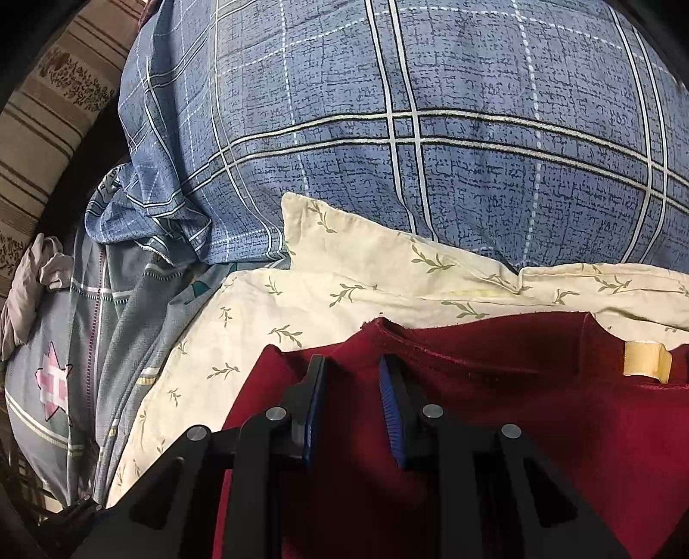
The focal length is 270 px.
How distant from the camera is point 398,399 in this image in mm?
82

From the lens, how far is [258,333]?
179 millimetres

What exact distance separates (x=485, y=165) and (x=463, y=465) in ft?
0.459

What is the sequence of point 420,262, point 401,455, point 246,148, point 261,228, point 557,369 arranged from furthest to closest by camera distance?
point 261,228 → point 246,148 → point 420,262 → point 557,369 → point 401,455

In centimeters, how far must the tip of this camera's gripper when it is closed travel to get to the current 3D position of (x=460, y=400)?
5.7

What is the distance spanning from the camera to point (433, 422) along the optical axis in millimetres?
68

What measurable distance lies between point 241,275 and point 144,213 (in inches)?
7.29

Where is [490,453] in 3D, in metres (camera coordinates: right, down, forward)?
(0.040, 0.045, 0.056)

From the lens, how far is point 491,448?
0.190 ft

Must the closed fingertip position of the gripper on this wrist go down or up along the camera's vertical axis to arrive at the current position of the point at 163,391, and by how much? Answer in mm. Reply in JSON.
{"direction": "down", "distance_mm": 46}

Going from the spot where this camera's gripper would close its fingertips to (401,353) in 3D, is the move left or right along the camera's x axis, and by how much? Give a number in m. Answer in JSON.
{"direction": "right", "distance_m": 0.022}

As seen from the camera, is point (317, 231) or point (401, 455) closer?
point (401, 455)

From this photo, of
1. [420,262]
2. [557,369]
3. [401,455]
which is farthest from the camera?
[420,262]

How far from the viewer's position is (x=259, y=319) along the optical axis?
188 millimetres

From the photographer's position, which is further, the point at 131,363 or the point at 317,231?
the point at 131,363

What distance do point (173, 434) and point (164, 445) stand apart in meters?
0.014

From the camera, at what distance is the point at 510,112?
94mm

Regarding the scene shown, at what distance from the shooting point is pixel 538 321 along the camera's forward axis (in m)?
0.104

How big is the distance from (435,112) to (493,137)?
3.5 cm

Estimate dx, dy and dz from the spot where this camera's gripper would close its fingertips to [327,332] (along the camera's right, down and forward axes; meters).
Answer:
(-0.014, -0.013, 0.030)

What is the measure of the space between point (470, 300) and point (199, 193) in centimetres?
28.4

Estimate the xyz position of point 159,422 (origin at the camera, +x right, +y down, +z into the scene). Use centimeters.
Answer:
(-14.6, 10.0, 14.9)

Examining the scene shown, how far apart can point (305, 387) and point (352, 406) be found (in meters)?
0.029

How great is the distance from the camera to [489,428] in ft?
0.214

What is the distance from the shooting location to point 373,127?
0.447 feet

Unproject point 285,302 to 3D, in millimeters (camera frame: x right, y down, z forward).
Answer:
(-46, 6, 191)
